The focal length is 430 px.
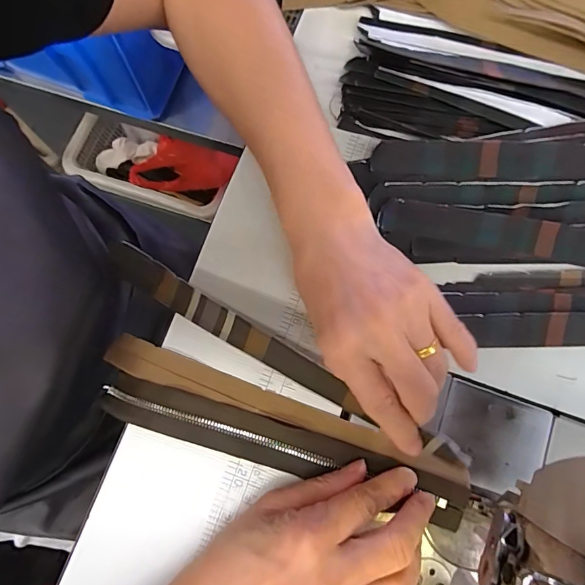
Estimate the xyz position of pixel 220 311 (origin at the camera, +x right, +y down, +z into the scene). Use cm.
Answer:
(-4.4, 1.1, 26.0)

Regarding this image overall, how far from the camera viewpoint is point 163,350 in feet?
0.883

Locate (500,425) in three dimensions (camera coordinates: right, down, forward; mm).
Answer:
(125, 80, 258)

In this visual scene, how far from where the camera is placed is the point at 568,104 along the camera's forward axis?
27.9 centimetres

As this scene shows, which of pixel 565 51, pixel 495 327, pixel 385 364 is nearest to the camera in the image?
pixel 385 364

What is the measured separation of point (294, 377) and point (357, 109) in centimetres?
17.9

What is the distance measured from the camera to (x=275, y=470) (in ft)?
0.829

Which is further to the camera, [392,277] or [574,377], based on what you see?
[574,377]

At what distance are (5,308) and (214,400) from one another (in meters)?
0.121

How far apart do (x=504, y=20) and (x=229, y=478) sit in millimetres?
354

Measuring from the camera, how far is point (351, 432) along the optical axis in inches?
10.05

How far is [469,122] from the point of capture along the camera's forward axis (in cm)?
28.6

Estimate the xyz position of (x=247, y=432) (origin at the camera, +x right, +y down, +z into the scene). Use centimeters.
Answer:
(-2.7, 8.4, 25.7)

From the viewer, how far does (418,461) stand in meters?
0.250

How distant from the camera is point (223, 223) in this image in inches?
11.19

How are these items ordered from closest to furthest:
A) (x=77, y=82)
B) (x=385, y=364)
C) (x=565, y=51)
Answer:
(x=385, y=364), (x=565, y=51), (x=77, y=82)

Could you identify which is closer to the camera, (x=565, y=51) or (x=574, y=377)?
(x=574, y=377)

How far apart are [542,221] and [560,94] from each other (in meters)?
0.088

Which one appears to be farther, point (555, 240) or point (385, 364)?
point (555, 240)

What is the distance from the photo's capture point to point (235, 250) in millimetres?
284

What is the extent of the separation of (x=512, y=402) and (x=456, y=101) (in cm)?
19.8

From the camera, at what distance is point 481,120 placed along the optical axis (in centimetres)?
28.5

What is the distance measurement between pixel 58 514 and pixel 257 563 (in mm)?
287
